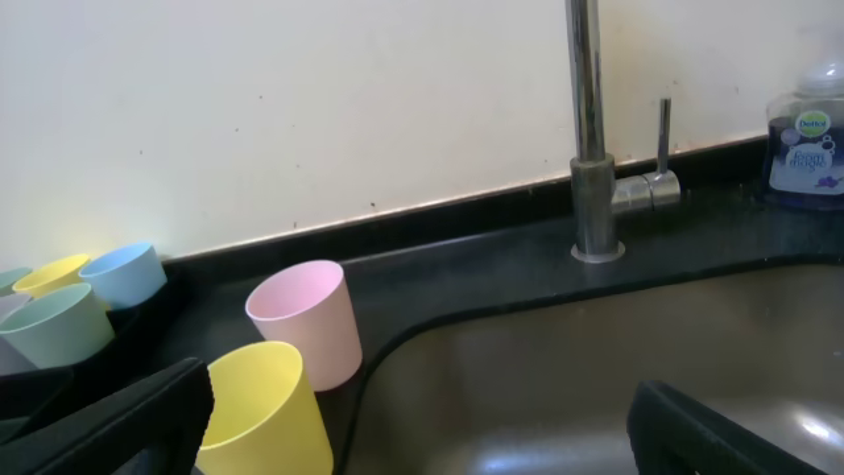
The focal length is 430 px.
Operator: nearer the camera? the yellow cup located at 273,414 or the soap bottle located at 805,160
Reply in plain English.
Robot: The yellow cup is the nearer one.
